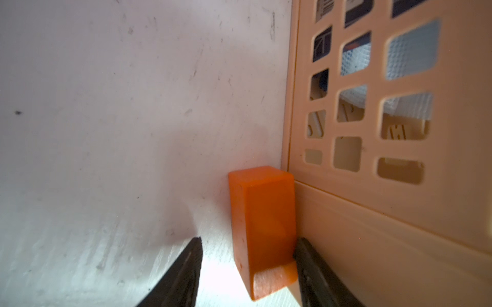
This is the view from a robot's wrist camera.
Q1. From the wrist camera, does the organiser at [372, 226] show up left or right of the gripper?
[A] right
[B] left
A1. A

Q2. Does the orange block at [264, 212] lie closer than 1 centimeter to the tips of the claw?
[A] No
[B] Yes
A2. A

